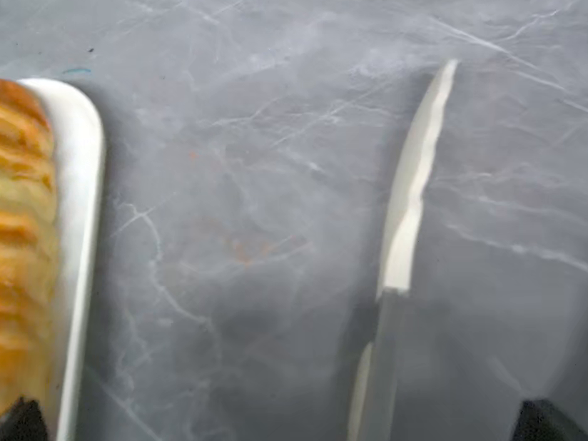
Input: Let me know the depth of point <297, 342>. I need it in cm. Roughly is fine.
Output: Approx. 16cm.
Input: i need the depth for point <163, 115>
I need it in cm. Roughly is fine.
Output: Approx. 20cm.
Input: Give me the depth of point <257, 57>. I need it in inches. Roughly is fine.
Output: Approx. 8in.
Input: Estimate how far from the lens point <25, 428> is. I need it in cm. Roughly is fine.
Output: Approx. 9cm.
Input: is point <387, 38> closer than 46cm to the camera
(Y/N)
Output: Y.
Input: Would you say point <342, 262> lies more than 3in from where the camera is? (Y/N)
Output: Y.
